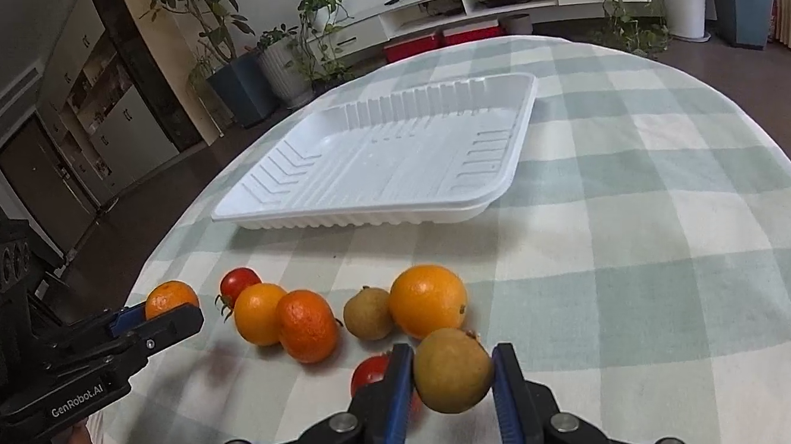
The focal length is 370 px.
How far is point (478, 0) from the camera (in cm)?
178.1
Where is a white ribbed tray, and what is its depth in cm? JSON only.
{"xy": [431, 152], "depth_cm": 29.4}
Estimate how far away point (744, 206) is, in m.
0.162
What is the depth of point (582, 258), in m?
0.178
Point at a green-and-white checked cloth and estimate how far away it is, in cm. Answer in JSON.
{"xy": [662, 272], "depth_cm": 15.6}
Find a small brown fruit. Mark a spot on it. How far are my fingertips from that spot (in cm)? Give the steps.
Where the fingertips would meet: pixel (454, 363), depth ≈ 12.9 cm
Small brown fruit: pixel (368, 321), depth ≈ 16.9 cm
Forward = object depth − fingertip depth = 16.9 − 12.9 = 4.0 cm
Right of the fingertips ≈ -4.0 cm
Down from the fingertips ≈ -0.9 cm
Straight-line distance = √(forward² + right² + down²) = √(4.0² + (-4.0)² + (-0.9)²) = 5.7 cm
